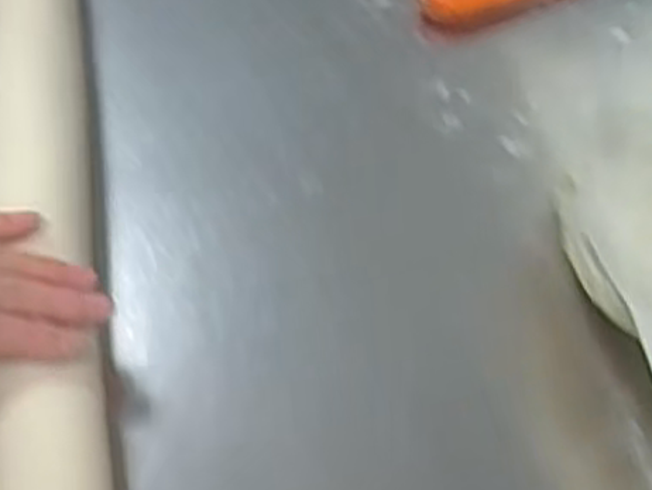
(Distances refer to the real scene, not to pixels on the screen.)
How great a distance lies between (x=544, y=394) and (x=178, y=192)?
8.77 inches

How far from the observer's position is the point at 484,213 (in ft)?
1.717

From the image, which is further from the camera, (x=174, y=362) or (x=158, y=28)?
(x=158, y=28)

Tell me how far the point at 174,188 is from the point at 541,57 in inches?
9.30

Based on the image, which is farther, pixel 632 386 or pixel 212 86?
pixel 212 86

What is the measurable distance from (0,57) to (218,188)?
0.243 meters

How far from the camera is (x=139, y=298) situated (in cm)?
50.2

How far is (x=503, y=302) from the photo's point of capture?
49.2cm

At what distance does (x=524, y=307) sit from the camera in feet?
1.618

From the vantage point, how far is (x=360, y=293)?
496mm

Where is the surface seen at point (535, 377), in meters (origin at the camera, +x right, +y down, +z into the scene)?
(0.102, 0.064, 0.474)

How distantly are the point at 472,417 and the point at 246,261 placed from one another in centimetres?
14.0

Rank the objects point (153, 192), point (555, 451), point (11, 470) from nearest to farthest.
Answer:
point (11, 470), point (555, 451), point (153, 192)

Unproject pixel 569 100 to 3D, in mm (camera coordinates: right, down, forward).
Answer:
(142, -84, 567)

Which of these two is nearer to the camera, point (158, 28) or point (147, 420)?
point (147, 420)

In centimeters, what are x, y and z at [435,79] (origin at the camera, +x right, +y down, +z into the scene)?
(6.5, -9.9, 58.2)

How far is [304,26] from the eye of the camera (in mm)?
609

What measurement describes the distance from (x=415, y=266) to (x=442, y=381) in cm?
6.3

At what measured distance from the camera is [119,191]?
0.543 metres

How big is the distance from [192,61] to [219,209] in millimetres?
119

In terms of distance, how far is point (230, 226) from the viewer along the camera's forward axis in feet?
1.716

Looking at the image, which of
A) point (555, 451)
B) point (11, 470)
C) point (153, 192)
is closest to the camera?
point (11, 470)

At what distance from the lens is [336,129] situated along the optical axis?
556 mm
